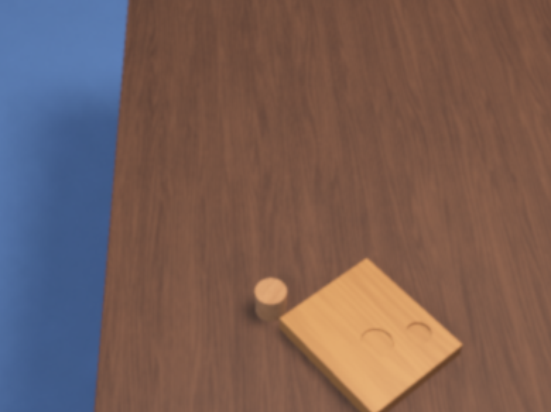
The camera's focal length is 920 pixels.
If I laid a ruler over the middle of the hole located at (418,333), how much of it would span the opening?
About 3.1 cm
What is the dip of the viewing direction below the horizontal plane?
About 50 degrees
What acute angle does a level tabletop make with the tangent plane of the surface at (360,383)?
About 0 degrees
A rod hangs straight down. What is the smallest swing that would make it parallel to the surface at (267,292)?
About 90 degrees
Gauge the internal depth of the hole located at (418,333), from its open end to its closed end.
About 0.5 cm
